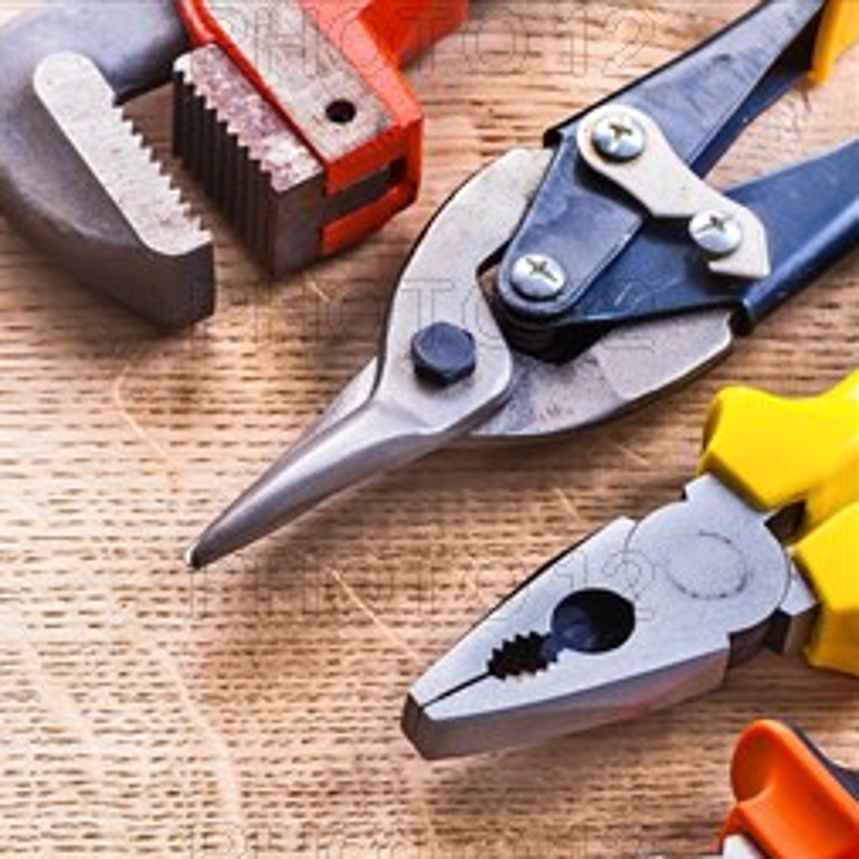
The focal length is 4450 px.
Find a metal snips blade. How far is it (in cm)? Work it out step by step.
Position in the image: (463, 368)
Opposite edges: (191, 551), (721, 314)
Apparent size = √((721 - 191)² + (551 - 314)²) = 581 px
True size ≈ 11.6 cm
Depth = focal length · true size / apparent size = 4450 · 11.6 / 581 = 88.8 cm
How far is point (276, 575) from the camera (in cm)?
89.7
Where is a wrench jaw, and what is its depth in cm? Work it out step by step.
Position in the image: (249, 161)
Opposite edges: (185, 56), (310, 259)
Apparent size = √((310 - 185)² + (259 - 56)²) = 238 px
True size ≈ 4.9 cm
Depth = focal length · true size / apparent size = 4450 · 4.9 / 238 = 91.6 cm
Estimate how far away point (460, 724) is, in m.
0.856
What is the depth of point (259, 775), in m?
0.877
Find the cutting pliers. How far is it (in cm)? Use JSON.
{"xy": [673, 589], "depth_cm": 86.2}
